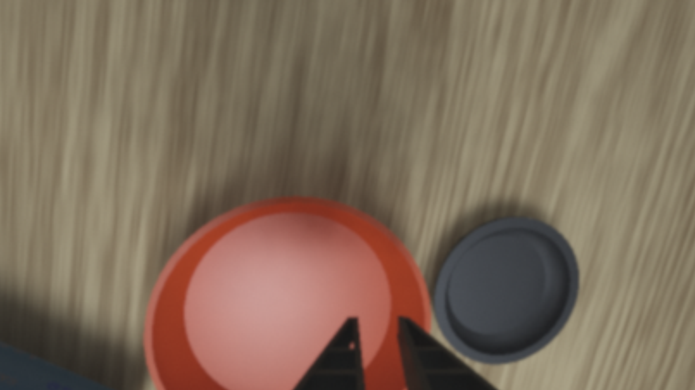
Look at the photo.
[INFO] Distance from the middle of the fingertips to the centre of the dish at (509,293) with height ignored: 6.6 cm
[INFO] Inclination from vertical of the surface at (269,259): 90 degrees
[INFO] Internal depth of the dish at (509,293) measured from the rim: 0.9 cm
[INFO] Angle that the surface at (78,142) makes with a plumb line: 90 degrees
